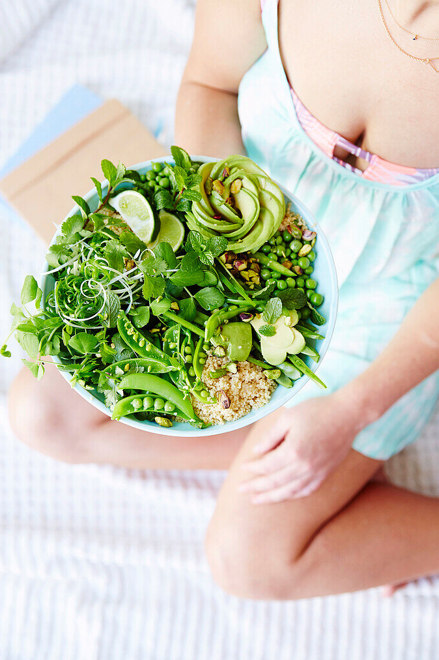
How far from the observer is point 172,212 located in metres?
0.60

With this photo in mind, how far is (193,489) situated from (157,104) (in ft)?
2.84

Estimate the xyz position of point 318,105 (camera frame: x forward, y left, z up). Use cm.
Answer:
(69, -13, 29)

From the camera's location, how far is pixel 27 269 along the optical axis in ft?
3.85

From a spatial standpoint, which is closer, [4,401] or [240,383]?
[240,383]

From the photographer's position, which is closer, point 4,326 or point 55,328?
point 55,328

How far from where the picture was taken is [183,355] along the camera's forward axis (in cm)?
56

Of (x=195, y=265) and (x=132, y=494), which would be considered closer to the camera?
(x=195, y=265)

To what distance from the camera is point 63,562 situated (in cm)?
108

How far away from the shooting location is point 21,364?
115cm

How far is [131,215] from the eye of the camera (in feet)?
1.95

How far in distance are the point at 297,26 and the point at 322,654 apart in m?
1.09

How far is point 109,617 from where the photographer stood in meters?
1.07

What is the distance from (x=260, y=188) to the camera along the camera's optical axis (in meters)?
0.58

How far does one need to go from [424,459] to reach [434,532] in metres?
0.20

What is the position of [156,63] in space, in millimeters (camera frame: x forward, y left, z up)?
(1243, 146, 618)

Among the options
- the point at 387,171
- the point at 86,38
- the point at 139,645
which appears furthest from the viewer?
the point at 86,38

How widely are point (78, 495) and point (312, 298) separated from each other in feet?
2.47

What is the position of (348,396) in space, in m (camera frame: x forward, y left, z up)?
(0.82, -0.20, -0.10)

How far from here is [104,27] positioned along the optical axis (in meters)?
1.28

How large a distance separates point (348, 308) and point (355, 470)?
273 mm

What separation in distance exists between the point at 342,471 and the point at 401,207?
1.43 ft

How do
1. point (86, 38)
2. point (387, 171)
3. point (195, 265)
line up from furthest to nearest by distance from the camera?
point (86, 38), point (387, 171), point (195, 265)
